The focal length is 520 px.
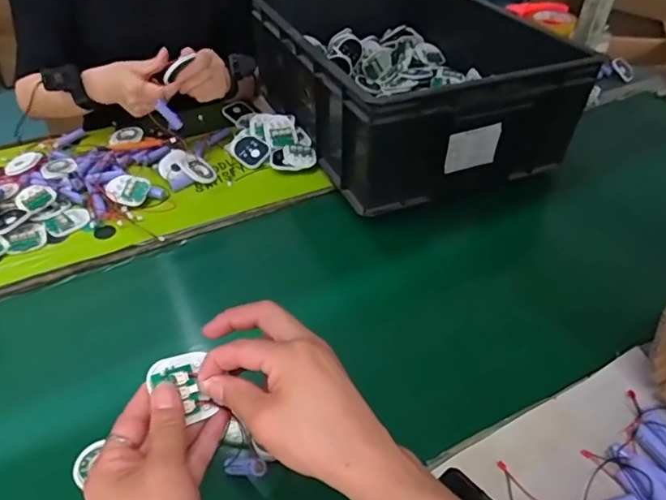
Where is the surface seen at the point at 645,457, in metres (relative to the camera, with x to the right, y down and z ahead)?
(0.267, 0.178, 0.453)

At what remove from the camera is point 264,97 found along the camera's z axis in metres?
1.005

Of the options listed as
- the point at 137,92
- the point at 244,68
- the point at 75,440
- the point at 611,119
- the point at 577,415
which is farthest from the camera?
the point at 611,119

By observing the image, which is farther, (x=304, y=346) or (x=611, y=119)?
(x=611, y=119)

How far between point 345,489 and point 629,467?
274 millimetres

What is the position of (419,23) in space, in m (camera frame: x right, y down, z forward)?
(0.162, -0.428, 1.017)

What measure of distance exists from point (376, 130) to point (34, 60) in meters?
0.707

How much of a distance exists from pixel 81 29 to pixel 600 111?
38.32 inches

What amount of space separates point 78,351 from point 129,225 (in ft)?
0.582

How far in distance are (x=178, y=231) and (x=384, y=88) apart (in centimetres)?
47.8

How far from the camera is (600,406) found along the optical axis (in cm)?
50.3

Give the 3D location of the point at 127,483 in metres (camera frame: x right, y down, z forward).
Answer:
(-0.122, 0.139, 0.296)

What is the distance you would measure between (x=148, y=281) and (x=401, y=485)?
459 millimetres

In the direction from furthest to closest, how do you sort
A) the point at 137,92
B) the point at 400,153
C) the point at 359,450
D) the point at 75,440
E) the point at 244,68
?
the point at 244,68 → the point at 137,92 → the point at 400,153 → the point at 75,440 → the point at 359,450

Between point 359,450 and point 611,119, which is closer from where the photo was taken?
point 359,450

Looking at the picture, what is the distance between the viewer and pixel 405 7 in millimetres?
1013

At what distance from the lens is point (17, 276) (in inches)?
24.34

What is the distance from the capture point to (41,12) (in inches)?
36.41

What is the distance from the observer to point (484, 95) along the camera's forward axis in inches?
25.96

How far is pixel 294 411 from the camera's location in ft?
1.021

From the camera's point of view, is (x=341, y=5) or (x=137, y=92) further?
(x=341, y=5)

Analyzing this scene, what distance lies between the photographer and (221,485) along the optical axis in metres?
0.441

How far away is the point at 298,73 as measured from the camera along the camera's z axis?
0.824 metres
